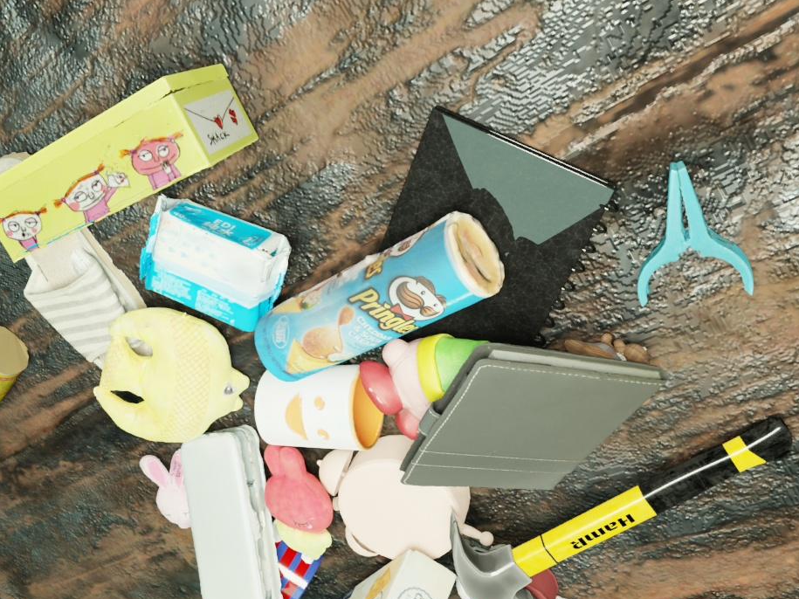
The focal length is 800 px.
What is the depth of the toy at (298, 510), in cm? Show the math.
Endpoints: (268, 444), (318, 557)
Actual size ≈ 12.9 cm
Apparent size = √((318 − 268)² + (557 − 444)²) = 124 px
Depth = focal length × actual size ÷ apparent size = 800 × 12.9 ÷ 124 = 83.2 cm
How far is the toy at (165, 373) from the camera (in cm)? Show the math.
Endpoints: (95, 387), (248, 386)
Actual size ≈ 16.1 cm
Apparent size = √((248 − 95)² + (387 − 386)²) = 153 px
Depth = focal length × actual size ÷ apparent size = 800 × 16.1 ÷ 153 = 84.2 cm
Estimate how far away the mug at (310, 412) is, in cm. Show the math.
Endpoints: (253, 415), (383, 416)
Actual size ≈ 12.8 cm
Apparent size = √((383 − 253)² + (416 − 415)²) = 130 px
Depth = focal length × actual size ÷ apparent size = 800 × 12.8 ÷ 130 = 78.8 cm
